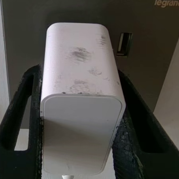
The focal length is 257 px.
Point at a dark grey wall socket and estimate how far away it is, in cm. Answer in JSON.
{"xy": [154, 49], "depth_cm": 13.1}
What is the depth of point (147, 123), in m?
0.093
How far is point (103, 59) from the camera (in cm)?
10.3
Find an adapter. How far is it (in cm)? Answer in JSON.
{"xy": [81, 97], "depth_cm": 9.0}
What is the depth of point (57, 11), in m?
0.120
